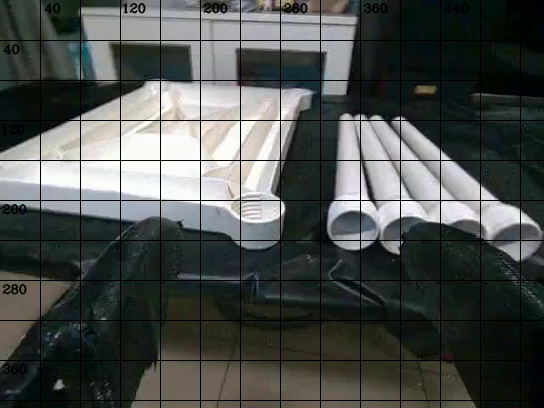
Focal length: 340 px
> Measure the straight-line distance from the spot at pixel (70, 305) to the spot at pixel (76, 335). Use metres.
0.007m
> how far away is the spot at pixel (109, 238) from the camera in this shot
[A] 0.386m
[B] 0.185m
[A]
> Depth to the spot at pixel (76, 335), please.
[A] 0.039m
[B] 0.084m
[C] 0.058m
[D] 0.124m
[C]
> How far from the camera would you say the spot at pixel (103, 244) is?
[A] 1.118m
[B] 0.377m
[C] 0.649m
[B]
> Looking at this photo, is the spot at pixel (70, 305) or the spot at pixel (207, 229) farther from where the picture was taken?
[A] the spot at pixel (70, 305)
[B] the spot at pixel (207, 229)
[B]
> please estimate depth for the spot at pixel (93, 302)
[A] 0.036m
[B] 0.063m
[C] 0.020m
[B]
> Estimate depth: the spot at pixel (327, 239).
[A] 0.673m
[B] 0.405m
[B]
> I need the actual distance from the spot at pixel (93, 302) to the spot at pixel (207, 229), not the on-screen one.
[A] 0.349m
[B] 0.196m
[A]
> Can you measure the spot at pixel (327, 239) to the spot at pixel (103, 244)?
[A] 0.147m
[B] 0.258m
[B]
